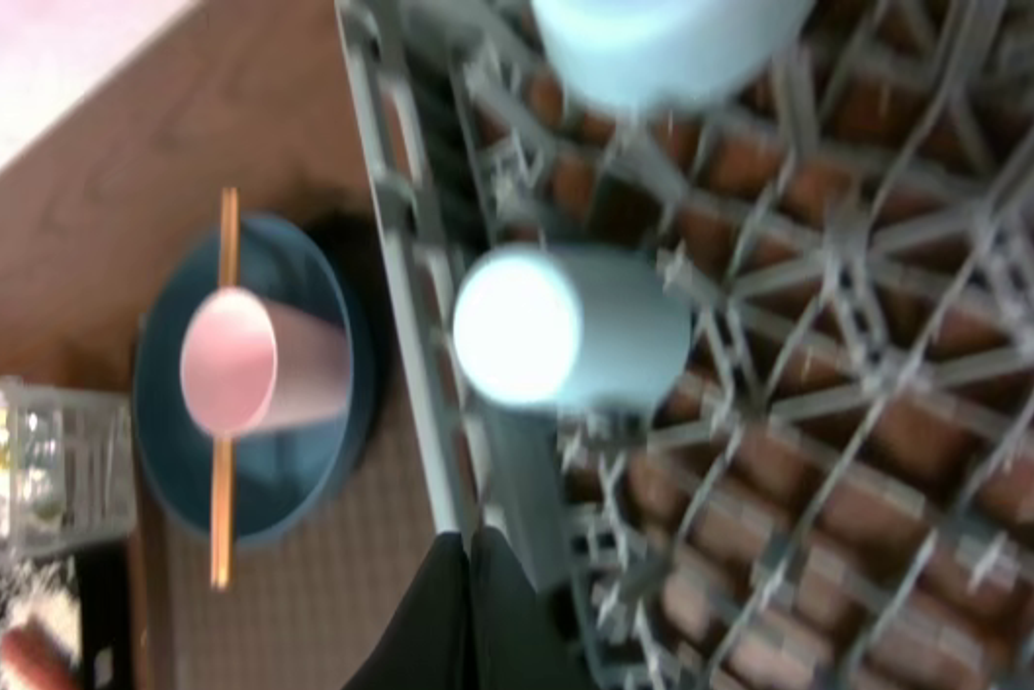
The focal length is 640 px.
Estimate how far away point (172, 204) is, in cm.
52.4
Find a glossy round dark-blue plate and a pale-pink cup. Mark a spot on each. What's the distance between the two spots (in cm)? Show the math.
Glossy round dark-blue plate: at (296, 462), depth ≈ 41.6 cm
Pale-pink cup: at (266, 358), depth ≈ 33.4 cm
Gap across the image ≈ 6.9 cm
Depth gap = 41.6 − 33.4 = 8.2 cm
Total distance = √(gap across the image² + depth gap²) = √(6.9² + 8.2²) = 10.7 cm
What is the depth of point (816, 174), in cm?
26.4
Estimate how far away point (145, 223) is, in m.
0.542
